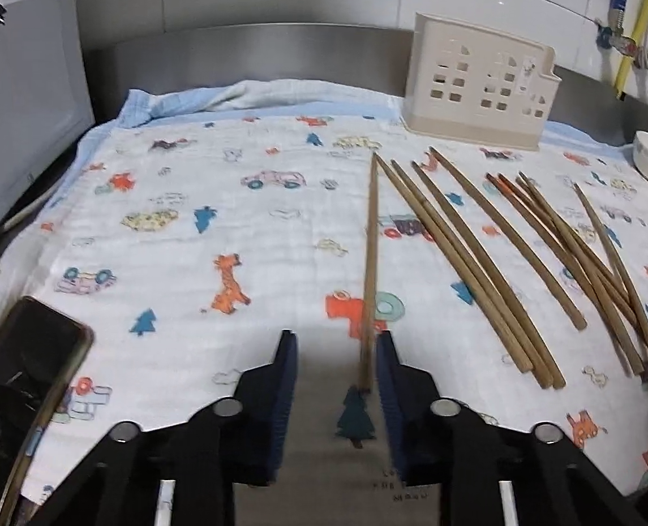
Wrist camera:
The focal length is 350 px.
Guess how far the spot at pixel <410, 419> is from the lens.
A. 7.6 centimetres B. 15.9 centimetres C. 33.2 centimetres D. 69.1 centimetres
A
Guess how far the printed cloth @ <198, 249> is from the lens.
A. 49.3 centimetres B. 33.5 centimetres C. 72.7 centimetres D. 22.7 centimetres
D
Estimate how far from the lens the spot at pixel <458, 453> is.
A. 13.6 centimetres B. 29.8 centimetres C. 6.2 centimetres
C
